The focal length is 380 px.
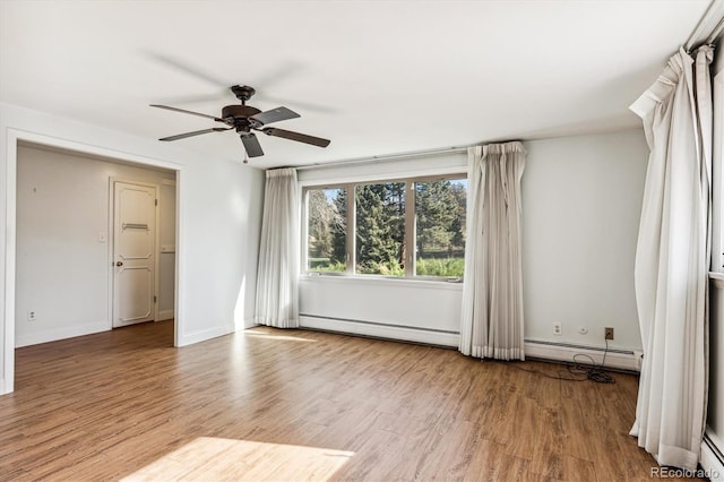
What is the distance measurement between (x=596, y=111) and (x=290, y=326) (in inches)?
173

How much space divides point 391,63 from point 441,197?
249cm

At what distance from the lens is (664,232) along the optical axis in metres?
2.19

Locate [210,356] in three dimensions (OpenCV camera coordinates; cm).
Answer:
(-164, 126, 409)

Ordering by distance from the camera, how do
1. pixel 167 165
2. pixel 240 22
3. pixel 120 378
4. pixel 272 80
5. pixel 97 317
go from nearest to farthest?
pixel 240 22, pixel 272 80, pixel 120 378, pixel 167 165, pixel 97 317

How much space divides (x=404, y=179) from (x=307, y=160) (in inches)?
52.7

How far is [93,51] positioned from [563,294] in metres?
4.44

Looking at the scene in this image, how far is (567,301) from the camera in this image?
3949mm

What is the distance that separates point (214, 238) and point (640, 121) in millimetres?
4867

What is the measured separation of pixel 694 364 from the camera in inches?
80.0

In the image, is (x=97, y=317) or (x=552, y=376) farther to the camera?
(x=97, y=317)

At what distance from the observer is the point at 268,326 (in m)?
5.53

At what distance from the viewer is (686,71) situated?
2096 mm

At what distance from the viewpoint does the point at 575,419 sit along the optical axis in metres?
2.67

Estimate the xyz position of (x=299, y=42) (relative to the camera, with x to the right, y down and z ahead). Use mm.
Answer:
(-355, -1122, 2125)

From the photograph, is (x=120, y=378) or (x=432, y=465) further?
(x=120, y=378)

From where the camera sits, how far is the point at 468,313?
418 cm

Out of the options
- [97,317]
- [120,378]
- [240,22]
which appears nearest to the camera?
[240,22]

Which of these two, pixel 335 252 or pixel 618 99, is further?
pixel 335 252

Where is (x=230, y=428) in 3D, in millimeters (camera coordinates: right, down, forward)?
(-884, 1255, 2521)

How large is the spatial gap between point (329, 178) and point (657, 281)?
3977mm

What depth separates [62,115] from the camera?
3.39 m

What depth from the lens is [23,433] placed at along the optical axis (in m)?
2.40
